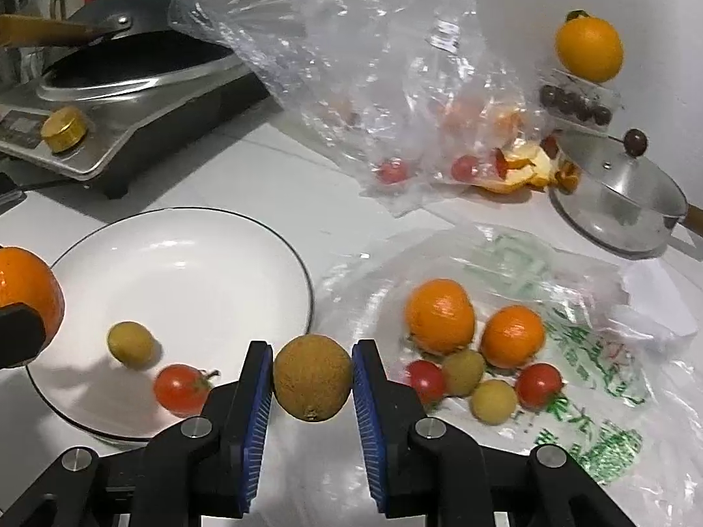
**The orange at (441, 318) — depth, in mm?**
205 millimeters.

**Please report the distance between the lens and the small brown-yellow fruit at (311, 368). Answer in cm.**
10.9 centimeters.

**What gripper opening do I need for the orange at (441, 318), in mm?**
38 millimeters.

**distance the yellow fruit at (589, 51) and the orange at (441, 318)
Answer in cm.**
42.1 centimeters.

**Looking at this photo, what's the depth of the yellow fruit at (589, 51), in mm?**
362 millimeters.

